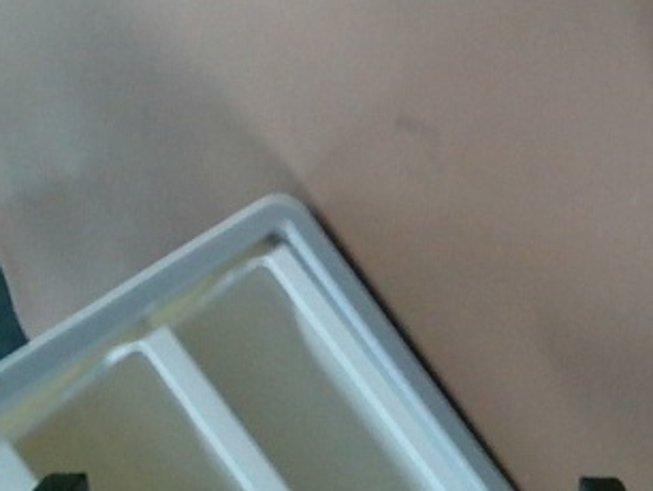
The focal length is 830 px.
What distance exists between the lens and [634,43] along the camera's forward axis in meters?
0.223

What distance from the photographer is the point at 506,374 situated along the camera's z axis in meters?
0.326

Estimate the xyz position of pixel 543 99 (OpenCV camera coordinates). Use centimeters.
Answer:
(6.8, -4.6, 25.3)

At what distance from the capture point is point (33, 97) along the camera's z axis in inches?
19.88

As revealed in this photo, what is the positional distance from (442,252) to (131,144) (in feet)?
0.675

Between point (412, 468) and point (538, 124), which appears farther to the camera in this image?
point (412, 468)

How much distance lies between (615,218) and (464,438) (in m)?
0.136

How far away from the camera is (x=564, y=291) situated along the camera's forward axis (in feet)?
0.933

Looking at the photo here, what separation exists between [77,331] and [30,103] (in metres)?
0.261

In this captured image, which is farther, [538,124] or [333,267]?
[333,267]

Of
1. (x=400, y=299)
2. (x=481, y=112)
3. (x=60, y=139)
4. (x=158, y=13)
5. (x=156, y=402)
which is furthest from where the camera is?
(x=60, y=139)

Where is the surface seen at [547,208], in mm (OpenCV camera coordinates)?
(74, -13, 273)

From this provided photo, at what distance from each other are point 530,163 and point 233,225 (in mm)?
128

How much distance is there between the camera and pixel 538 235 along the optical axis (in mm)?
281

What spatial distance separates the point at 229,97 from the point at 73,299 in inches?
11.75

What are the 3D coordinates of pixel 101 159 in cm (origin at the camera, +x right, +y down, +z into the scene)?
(-12.8, -5.0, 48.0)

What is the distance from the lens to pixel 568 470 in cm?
32.7

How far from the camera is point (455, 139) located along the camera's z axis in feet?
0.941

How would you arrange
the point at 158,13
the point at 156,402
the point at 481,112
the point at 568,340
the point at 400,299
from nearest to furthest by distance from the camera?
the point at 481,112, the point at 568,340, the point at 156,402, the point at 400,299, the point at 158,13

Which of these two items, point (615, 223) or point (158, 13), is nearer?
point (615, 223)

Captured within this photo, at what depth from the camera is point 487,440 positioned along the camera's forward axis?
1.165ft

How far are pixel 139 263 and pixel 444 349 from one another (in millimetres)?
232

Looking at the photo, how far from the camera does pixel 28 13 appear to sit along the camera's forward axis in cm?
45.9
